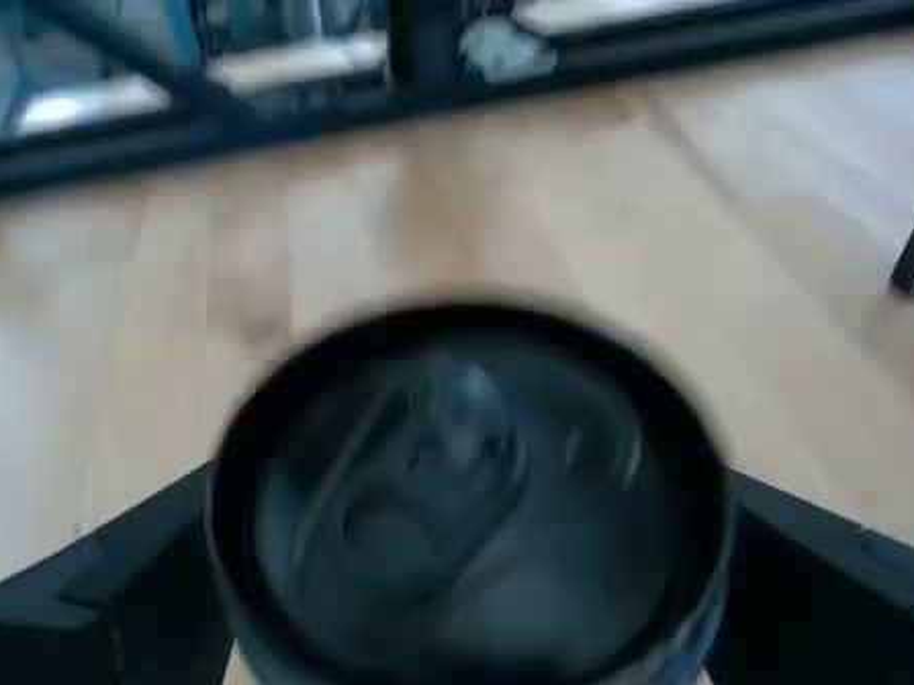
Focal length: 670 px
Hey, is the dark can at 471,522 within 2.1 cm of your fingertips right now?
no

